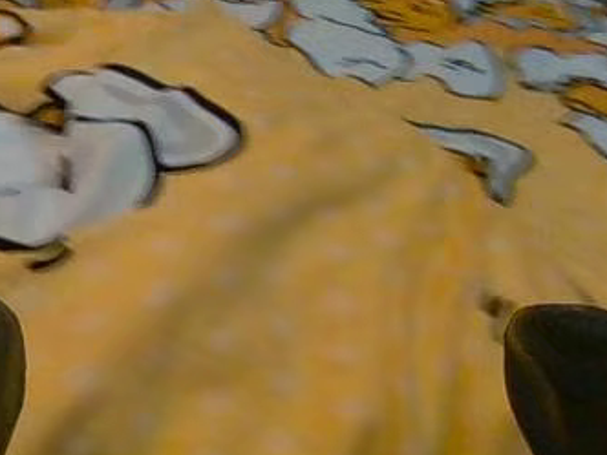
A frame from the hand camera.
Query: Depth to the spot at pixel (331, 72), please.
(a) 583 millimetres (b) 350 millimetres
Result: a
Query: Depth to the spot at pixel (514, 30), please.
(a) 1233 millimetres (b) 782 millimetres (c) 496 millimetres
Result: b
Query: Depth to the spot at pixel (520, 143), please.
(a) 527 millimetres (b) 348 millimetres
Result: a
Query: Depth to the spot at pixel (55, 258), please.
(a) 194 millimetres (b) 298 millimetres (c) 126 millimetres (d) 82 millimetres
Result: b
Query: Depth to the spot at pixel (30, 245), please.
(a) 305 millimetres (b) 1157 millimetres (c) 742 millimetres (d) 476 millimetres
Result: a
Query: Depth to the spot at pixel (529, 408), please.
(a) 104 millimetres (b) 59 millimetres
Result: a
